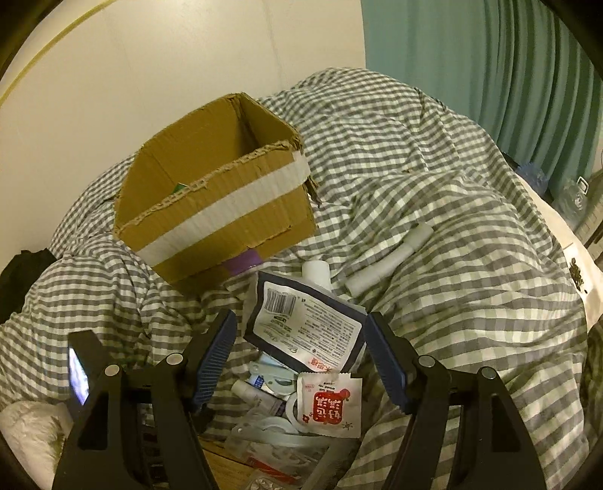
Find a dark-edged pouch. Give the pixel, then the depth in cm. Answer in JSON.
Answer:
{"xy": [305, 323], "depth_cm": 20.0}

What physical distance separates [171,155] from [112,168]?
0.213 meters

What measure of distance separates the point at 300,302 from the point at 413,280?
10.5 centimetres

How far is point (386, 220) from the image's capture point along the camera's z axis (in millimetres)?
279

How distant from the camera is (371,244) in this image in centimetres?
27.3

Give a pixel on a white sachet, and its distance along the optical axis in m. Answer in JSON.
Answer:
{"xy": [328, 405], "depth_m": 0.160}

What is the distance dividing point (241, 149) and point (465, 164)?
0.433 metres

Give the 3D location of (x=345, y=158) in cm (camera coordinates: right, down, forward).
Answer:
(7.0, -15.4, 34.9)

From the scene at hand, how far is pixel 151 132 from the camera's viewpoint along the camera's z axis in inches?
18.79

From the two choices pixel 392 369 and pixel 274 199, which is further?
pixel 274 199

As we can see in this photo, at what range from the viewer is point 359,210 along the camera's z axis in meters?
0.304

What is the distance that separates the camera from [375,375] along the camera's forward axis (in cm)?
17.1

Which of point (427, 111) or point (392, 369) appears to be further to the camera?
point (427, 111)

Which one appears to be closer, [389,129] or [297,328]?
[297,328]

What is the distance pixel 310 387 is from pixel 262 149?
8.15 inches

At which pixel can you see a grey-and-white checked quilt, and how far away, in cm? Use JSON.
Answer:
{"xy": [433, 181], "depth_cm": 25.8}

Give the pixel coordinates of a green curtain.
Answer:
(490,75)

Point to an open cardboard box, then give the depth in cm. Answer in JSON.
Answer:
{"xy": [214, 188], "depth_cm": 18.8}

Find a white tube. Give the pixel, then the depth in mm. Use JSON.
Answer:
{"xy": [388, 259], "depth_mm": 245}

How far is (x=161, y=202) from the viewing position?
17.8 centimetres

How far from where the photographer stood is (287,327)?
20.9cm

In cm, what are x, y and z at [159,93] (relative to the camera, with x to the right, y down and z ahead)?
(-36.9, -41.9, 41.3)

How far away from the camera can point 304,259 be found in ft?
0.977
